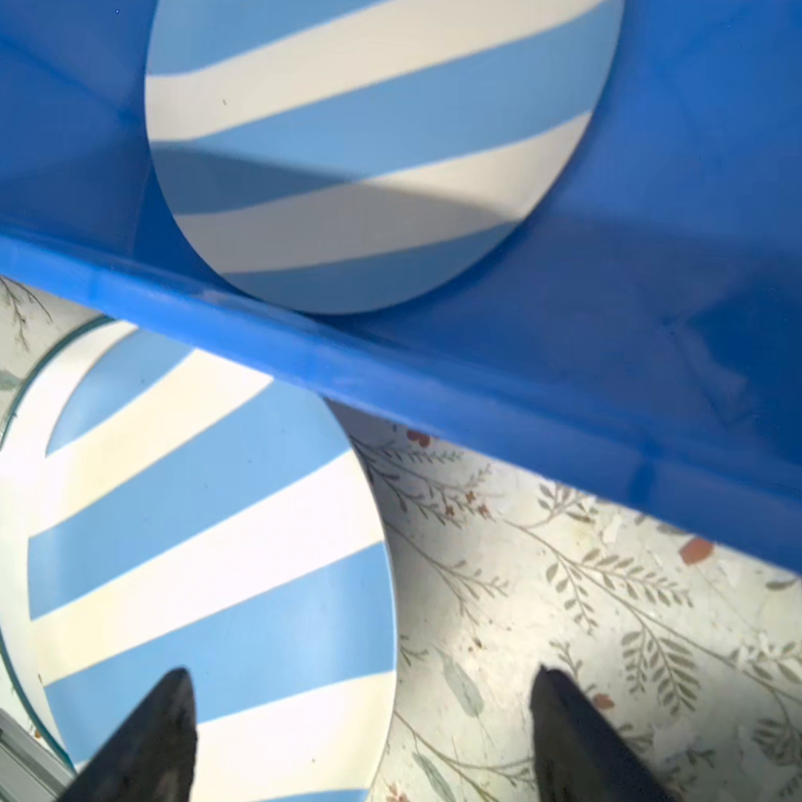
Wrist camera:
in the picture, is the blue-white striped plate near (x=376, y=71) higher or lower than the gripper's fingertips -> higher
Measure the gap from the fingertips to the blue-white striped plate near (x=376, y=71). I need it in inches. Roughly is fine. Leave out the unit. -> 8
